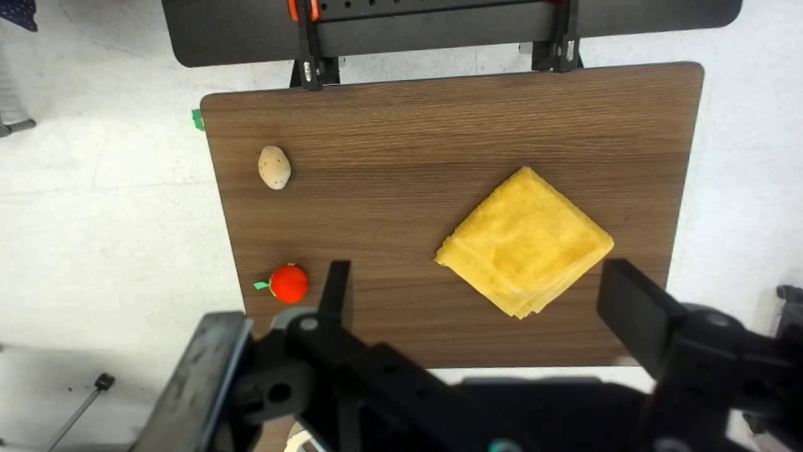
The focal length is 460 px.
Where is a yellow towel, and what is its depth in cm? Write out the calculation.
Location: (525, 245)
Opposite edges: (481, 292), (569, 201)
Span in pixels = √((569 − 481)² + (292 − 201)²) = 127 px
Actual span ≈ 17.2 cm
Distance = focal length × actual span ÷ span in pixels = 460 × 17.2 ÷ 127 = 62.3 cm
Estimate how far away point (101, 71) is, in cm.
124.9
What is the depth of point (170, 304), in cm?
153.9
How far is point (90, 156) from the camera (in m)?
1.352
